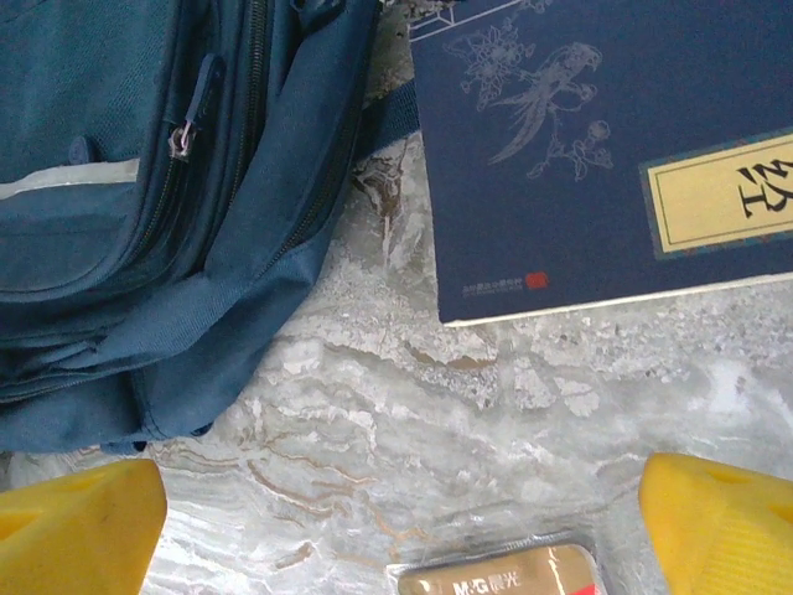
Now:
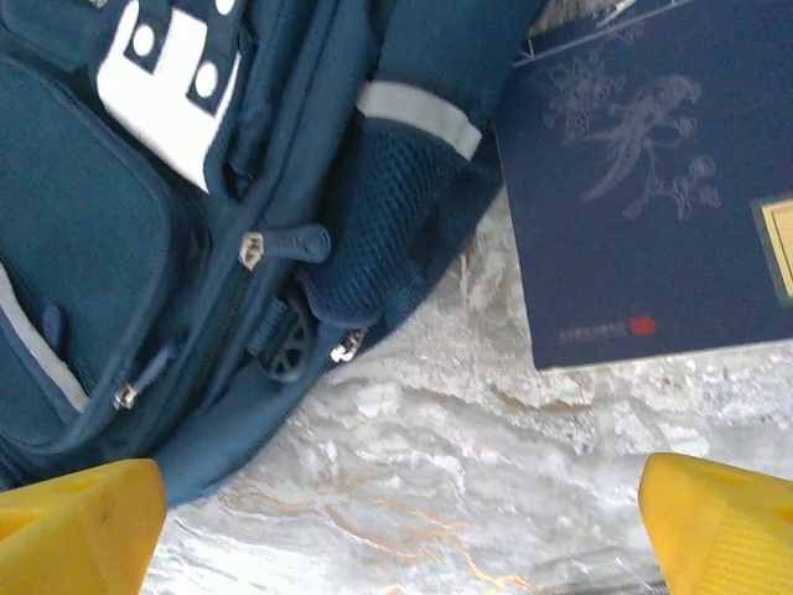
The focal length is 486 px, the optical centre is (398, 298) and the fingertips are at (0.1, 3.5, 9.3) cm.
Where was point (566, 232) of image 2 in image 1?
[475, 191]
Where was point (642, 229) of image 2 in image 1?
[543, 190]
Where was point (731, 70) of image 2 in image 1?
[629, 39]
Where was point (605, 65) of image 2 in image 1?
[518, 32]
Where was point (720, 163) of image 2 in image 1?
[615, 127]
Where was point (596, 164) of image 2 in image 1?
[506, 127]
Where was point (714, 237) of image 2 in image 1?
[605, 197]
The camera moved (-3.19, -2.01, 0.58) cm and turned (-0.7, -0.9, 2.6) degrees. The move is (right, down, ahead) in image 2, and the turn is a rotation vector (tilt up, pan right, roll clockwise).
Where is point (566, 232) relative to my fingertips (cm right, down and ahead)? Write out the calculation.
Same point in image 1: (475, 191)
Lens distortion: small
Without the rotation = (475, 191) rotated by (0.7, 0.9, -2.6) degrees = (478, 181)
Disparity in x = 478 - 566 = -88 px
Pixels from centre = 478 - 398 = 80 px
Depth = (focal length · move right - pixels from centre · move ahead) / disparity = (486 · (-3.19) - 80 · 0.58) / (-88) = (-1550.34 - 46.4) / (-88) = -1596.74 / (-88) = 18.1 cm
Right of the camera = (x - centre x) · depth / focal length = (566 - 398) · 18.1 / 486 = 6.3 cm
Down from the camera = (y - centre y) · depth / focal length = (232 - 298) · 18.1 / 486 = -2.5 cm
From the fingertips = (right, down, depth) - fingertips = (6.3, -2.5, 18.1) - (0.1, 3.5, 9.3) = (6.2, -6.0, 8.8) cm
Would the fingertips close on that exact spot? no
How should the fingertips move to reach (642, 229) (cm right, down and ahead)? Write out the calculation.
Same point in image 1: (543, 190)
Lens distortion: small
Without the rotation = (543, 190) rotated by (0.7, 0.9, -2.6) degrees = (547, 177)
Disparity in x = 547 - 642 = -95 px
Pixels from centre = 547 - 398 = 149 px
Depth = (focal length · move right - pixels from centre · move ahead) / disparity = (486 · (-3.19) - 149 · 0.58) / (-95) = (-1550.34 - 86.42) / (-95) = -1636.76 / (-95) = 17.2 cm
Right of the camera = (x - centre x) · depth / focal length = (642 - 398) · 17.2 / 486 = 8.6 cm
Down from the camera = (y - centre y) · depth / focal length = (229 - 298) · 17.2 / 486 = -2.4 cm
From the fingertips = (right, down, depth) - fingertips = (8.6, -2.4, 17.2) - (0.1, 3.5, 9.3) = (8.5, -5.9, 7.9) cm
Would the fingertips close on that exact spot? no
